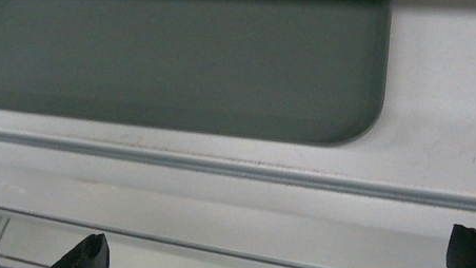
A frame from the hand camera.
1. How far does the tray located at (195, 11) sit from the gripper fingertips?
~26.1 centimetres
